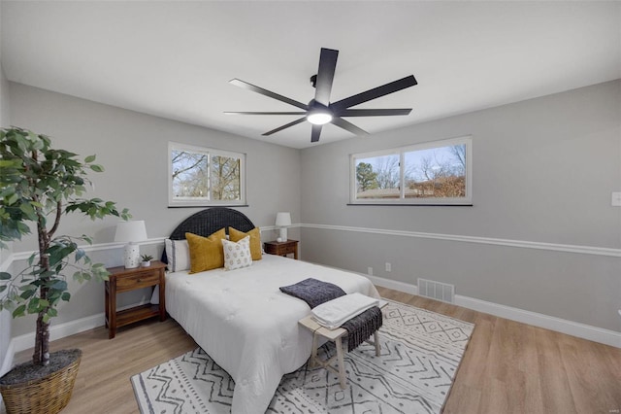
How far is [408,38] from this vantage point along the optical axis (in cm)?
172

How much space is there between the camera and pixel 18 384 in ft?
4.80

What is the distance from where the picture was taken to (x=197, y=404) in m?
1.68

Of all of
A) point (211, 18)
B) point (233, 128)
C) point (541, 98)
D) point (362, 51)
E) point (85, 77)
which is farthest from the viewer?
point (233, 128)

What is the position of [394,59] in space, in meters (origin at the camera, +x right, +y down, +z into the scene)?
(0.69, -1.20, 1.97)

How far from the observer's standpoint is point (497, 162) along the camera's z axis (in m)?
2.95

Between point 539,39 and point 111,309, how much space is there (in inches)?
172

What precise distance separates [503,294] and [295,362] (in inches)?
106

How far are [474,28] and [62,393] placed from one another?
3729 millimetres

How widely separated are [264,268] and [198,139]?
2.16 meters

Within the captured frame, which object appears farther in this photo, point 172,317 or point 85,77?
point 172,317

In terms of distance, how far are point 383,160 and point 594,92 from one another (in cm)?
234

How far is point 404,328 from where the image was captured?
268 centimetres

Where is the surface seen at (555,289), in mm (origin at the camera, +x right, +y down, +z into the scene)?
(2683, 898, 2629)

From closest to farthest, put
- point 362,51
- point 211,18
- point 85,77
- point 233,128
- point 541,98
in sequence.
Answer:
point 211,18
point 362,51
point 85,77
point 541,98
point 233,128

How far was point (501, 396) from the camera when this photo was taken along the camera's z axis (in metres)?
1.75

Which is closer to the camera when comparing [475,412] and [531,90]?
[475,412]

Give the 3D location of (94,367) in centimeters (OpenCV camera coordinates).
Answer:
(-184, 137, 205)

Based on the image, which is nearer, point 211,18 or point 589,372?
point 211,18

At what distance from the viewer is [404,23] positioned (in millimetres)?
1575

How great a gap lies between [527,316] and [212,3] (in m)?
4.16

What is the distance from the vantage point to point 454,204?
10.7 ft

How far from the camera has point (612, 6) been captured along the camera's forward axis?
1460 millimetres
